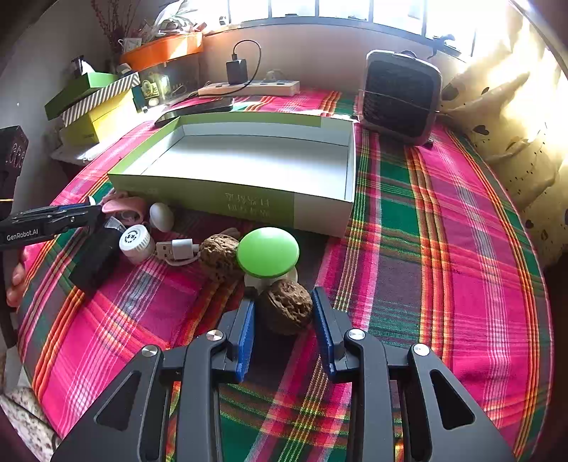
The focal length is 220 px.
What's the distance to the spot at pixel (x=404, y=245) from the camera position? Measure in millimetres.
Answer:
Approx. 153 millimetres
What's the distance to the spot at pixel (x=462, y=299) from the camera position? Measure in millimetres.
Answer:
Approx. 119 millimetres
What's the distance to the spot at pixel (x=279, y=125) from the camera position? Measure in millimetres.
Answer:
Approx. 242 millimetres
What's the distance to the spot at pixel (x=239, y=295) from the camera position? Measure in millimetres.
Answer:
Approx. 132 millimetres
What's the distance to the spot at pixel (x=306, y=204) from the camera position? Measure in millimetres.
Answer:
Approx. 139 millimetres
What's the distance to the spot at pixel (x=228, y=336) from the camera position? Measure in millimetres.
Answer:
Approx. 77 millimetres
